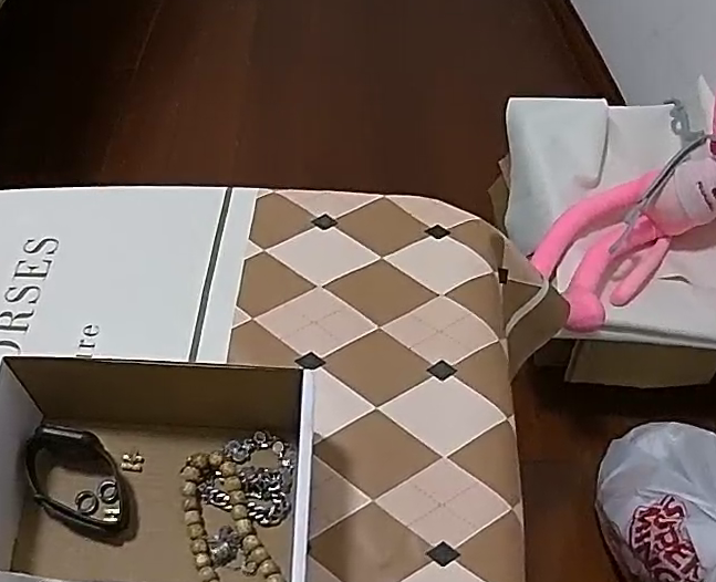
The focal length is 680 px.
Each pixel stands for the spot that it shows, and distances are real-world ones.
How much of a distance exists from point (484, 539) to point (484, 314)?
0.518ft

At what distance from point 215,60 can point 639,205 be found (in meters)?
0.966

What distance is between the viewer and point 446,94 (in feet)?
4.509

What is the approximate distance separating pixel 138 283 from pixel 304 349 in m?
0.130

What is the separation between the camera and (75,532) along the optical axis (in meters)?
0.351

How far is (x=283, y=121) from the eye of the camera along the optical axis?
128.9 cm

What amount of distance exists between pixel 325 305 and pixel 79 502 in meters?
0.205

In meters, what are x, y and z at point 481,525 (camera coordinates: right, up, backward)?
(0.071, -0.133, -0.370)

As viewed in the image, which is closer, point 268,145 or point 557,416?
point 557,416

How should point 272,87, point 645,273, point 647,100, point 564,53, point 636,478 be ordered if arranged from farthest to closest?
point 564,53
point 272,87
point 647,100
point 645,273
point 636,478

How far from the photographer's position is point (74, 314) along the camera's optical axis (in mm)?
445

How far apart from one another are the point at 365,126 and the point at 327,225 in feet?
2.735

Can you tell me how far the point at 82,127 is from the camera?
1262mm

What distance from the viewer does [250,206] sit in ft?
1.682

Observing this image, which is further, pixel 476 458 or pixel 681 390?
pixel 681 390

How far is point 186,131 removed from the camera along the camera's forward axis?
1.261 meters

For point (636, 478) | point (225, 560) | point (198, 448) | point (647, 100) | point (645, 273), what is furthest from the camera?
point (647, 100)

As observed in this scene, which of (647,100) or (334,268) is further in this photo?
(647,100)

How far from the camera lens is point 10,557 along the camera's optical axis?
335 millimetres

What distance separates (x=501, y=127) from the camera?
132.1 cm

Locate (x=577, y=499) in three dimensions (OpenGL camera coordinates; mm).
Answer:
(291, -270, -839)

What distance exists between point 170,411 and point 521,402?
0.645 m

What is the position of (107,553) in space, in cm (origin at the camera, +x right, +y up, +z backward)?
(-14.2, -14.4, -34.5)
